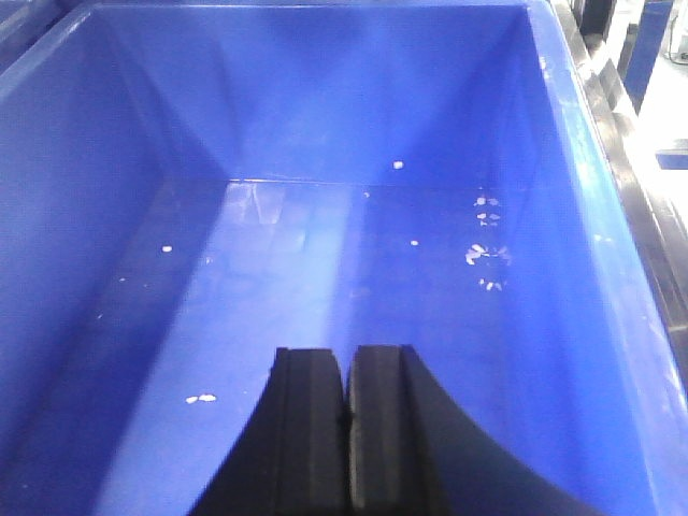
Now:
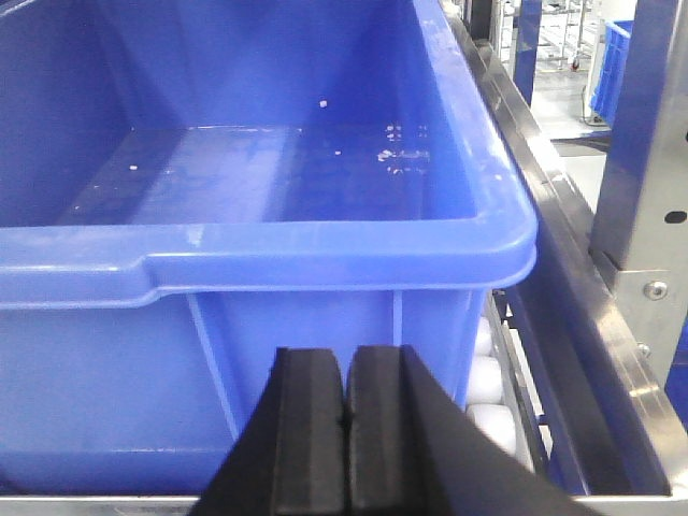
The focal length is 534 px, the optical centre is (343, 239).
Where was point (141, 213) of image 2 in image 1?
[173, 336]
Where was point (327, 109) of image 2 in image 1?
[402, 170]
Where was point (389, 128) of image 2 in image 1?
[480, 201]
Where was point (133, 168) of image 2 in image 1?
[167, 250]
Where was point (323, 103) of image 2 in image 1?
[398, 164]
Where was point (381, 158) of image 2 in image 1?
[469, 259]
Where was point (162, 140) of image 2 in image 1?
[201, 199]
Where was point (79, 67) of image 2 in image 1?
[97, 131]
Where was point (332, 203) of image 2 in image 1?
[410, 341]
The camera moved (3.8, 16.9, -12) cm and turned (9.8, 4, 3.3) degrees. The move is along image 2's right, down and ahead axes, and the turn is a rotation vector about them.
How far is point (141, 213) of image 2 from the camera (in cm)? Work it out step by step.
Same point in image 1: (173, 336)
Lens distortion: small
Corrected for the turn = (173, 336) rotated by (-9.8, -4, -3.3) degrees = (130, 450)
Shift in y = 450 - 213 = 237 px
Pixels from centre = 450 - 239 = 211 px
Depth = (focal length × move down - pixels from centre × move ahead) / shift = (534 × 16.9 - 211 × (-12)) / 237 = (9024.6 - (-2532)) / 237 = 11556.6 / 237 = 48.8 cm
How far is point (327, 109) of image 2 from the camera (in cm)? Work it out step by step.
Same point in image 1: (402, 170)
Lens distortion: small
Corrected for the turn = (402, 170) rotated by (-9.8, -4, -3.3) degrees = (363, 260)
Shift in y = 260 - 109 = 151 px
Pixels from centre = 260 - 239 = 21 px
Depth = (focal length × move down - pixels from centre × move ahead) / shift = (534 × 16.9 - 21 × (-12)) / 151 = (9024.6 - (-252)) / 151 = 9276.6 / 151 = 61.4 cm
